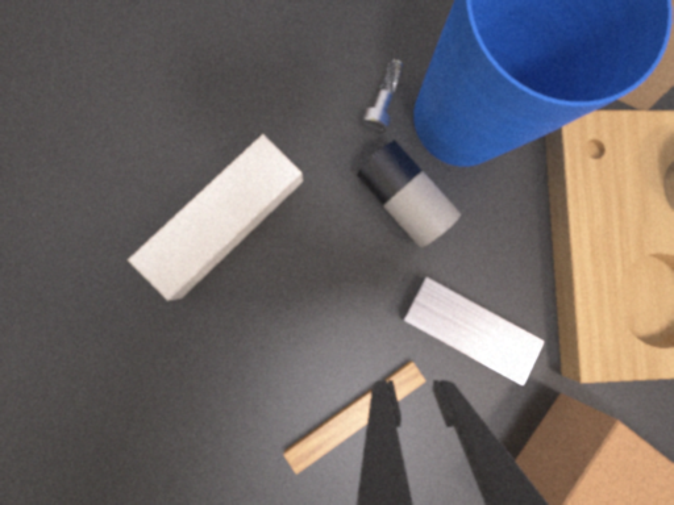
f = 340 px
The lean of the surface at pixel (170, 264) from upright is 90 deg.
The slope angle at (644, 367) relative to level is 0 deg.
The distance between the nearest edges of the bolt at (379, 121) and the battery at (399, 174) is 1 cm.
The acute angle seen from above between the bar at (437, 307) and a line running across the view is 29 deg.
